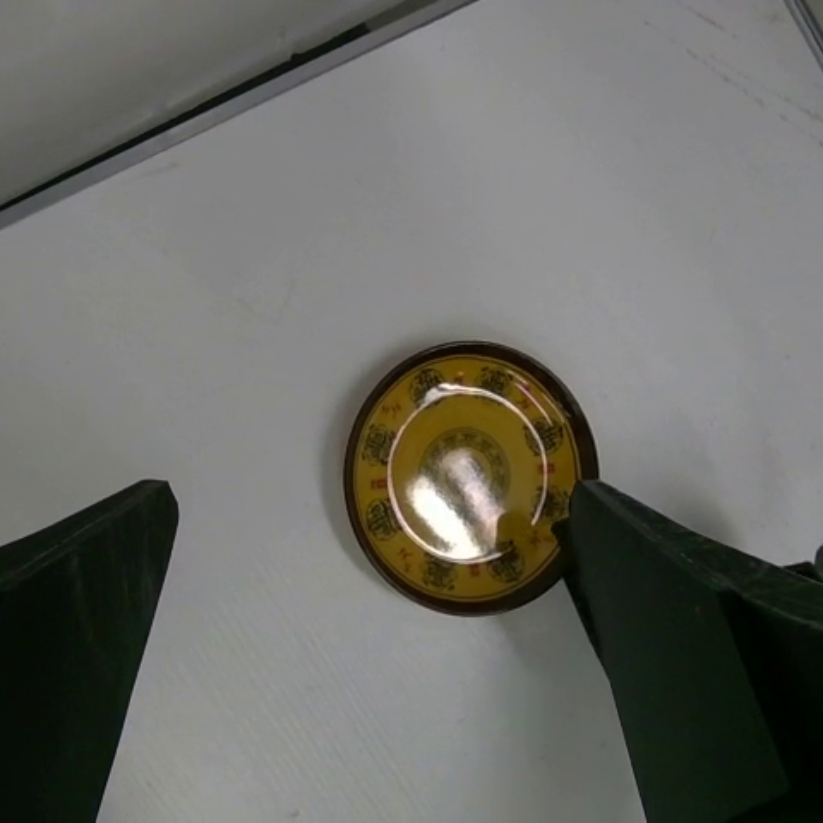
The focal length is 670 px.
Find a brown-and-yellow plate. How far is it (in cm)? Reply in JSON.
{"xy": [468, 453], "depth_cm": 37.9}
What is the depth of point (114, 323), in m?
0.337
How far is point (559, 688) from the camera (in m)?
0.386
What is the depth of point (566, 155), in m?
0.413
